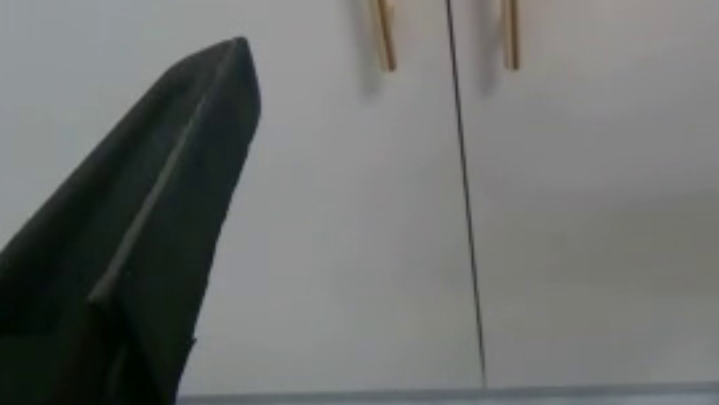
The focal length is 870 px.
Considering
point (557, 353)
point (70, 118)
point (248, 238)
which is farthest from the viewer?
point (557, 353)

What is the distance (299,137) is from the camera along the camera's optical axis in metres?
0.66

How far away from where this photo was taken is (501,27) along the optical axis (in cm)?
52.0

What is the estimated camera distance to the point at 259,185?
0.70 metres

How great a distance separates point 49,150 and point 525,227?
36.9 centimetres

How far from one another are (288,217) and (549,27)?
0.28 metres

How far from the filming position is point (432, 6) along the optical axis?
54.9 centimetres

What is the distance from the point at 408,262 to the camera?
75.9cm

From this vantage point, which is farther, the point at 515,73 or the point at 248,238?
the point at 248,238

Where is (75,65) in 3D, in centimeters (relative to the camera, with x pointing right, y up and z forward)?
(-19.1, 9.5, 62.6)

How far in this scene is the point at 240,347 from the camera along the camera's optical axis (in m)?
0.89

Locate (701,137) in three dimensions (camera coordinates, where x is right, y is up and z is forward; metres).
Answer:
(0.250, 0.046, 0.610)

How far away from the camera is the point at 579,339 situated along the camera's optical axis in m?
0.83

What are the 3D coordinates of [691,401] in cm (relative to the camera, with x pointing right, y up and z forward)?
(37.5, -22.8, 96.8)

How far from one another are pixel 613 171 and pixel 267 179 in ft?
0.87

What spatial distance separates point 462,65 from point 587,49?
8.6 cm

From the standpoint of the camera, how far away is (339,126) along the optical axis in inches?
25.27

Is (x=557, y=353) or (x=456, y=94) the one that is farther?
(x=557, y=353)

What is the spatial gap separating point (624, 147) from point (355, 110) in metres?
0.20

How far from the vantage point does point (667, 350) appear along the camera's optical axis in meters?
0.83

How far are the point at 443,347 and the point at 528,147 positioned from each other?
0.29 metres

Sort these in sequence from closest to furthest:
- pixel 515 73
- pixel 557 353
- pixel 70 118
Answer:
pixel 515 73 < pixel 70 118 < pixel 557 353
